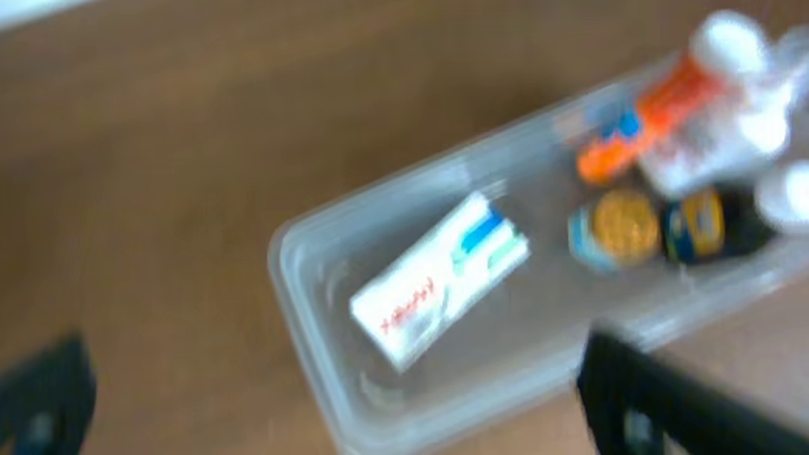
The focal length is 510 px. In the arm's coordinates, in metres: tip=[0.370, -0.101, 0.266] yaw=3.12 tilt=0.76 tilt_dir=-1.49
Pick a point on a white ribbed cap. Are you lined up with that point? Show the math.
White ribbed cap: at (797, 188)
Going straight down, the gripper lands at: (373, 339)
Gap right in the image ≈ 0.235 m
Gap up in the image ≈ 0.082 m
Image right, in the arm's axes = (cos(yaw), sin(yaw)) = (cos(3.12), sin(3.12)) = (-1.000, 0.022)
Image up, in the arm's axes = (-sin(yaw), cos(yaw)) = (-0.022, -1.000)
Move = gap right * image right + gap up * image up = 0.235 * (-1.000, 0.022) + 0.082 * (-0.022, -1.000) = (-0.237, -0.077) m
Goal = tip + move = (0.370, -0.101) + (-0.237, -0.077) = (0.133, -0.178) m
Length of the move = sqrt((-0.237)^2 + (-0.077)^2) = 0.249 m
Lined up (within 0.02 m)? 0.249 >= 0.02, so no
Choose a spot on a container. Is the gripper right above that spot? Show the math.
Container: at (500, 362)
Going straight down, the gripper lands at: (373, 339)
Gap right in the image ≈ 0.086 m
Gap up in the image ≈ -0.014 m
Image right, in the arm's axes = (cos(yaw), sin(yaw)) = (cos(3.12), sin(3.12)) = (-1.000, 0.022)
Image up, in the arm's axes = (-sin(yaw), cos(yaw)) = (-0.022, -1.000)
Move = gap right * image right + gap up * image up = 0.086 * (-1.000, 0.022) + (-0.014) * (-0.022, -1.000) = (-0.086, 0.016) m
Goal = tip + move = (0.370, -0.101) + (-0.086, 0.016) = (0.284, -0.085) m
Length of the move = sqrt((-0.086)^2 + 0.016^2) = 0.087 m
Lined up (within 0.02 m)? 0.087 >= 0.02, so no
